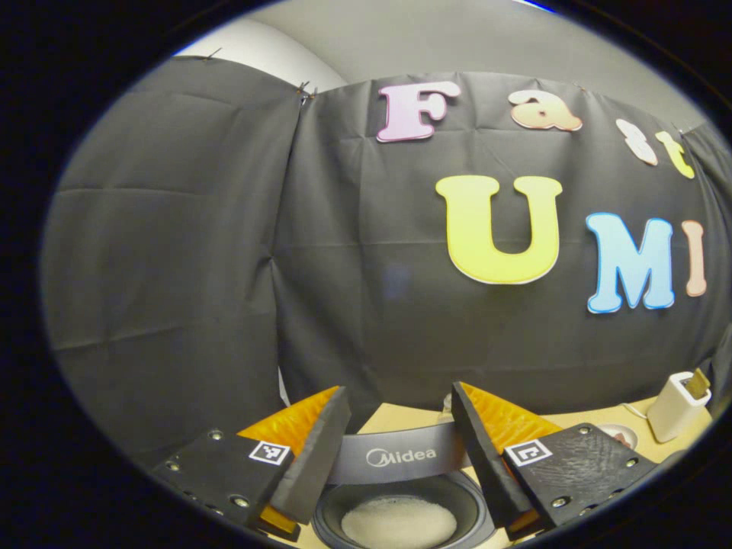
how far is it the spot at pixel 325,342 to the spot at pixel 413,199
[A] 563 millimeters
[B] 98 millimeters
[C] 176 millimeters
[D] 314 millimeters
[A] 563 millimeters
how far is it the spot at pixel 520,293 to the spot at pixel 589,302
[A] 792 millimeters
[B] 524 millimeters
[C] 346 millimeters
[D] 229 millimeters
[D] 229 millimeters
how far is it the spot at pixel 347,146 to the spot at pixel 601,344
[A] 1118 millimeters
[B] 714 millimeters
[A] 1118 millimeters
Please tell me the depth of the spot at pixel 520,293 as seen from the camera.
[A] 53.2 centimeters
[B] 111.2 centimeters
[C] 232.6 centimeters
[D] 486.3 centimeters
[A] 53.2 centimeters
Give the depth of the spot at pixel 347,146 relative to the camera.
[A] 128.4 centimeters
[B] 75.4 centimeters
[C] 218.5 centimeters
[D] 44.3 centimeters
[B] 75.4 centimeters
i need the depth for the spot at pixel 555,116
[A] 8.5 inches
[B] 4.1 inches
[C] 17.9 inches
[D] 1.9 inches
[C] 17.9 inches
